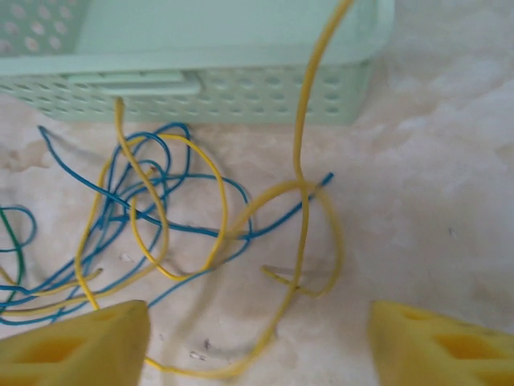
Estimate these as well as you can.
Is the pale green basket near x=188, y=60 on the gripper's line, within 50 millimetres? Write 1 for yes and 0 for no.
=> 0
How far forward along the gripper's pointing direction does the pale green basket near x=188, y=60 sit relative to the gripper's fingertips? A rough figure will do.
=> 8 centimetres.
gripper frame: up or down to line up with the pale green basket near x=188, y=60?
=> Up.
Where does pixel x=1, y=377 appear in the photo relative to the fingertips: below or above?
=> Below.
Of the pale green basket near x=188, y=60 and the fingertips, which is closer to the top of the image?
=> The pale green basket near x=188, y=60.
